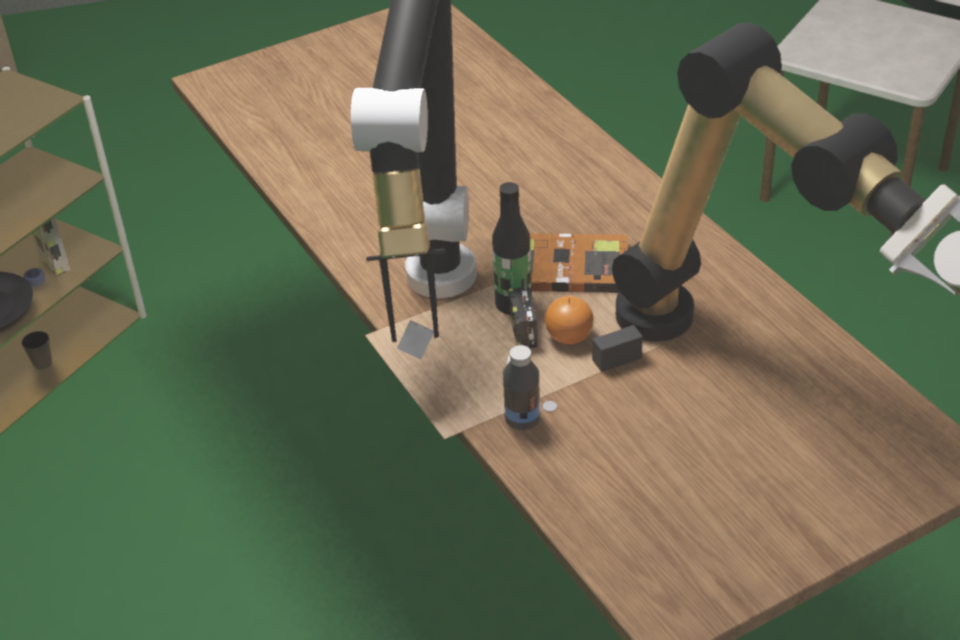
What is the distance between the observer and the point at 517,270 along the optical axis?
228.2cm

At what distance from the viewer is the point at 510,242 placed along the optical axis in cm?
224.8

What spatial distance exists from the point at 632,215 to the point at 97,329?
178.8 centimetres

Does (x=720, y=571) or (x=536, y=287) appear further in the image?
(x=536, y=287)

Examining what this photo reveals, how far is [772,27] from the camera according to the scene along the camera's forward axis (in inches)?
188.59

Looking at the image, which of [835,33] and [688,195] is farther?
[835,33]

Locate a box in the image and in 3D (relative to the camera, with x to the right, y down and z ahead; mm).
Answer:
(523,317), at (67, -4, 2247)

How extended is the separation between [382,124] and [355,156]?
0.69m

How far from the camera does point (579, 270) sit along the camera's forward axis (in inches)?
94.04

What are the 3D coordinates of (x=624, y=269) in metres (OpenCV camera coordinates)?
(0.222, -0.077, 2.232)

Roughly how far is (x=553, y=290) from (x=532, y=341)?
0.465ft

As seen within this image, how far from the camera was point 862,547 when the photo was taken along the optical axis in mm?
1954

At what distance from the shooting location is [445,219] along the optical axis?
2292 millimetres

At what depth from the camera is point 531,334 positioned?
2.26 metres

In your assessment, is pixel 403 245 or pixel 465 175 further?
pixel 465 175

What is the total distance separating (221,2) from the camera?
200.09 inches

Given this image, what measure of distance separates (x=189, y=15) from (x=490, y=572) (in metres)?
2.68

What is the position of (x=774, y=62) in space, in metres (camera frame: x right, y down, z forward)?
(0.388, -0.339, 1.916)
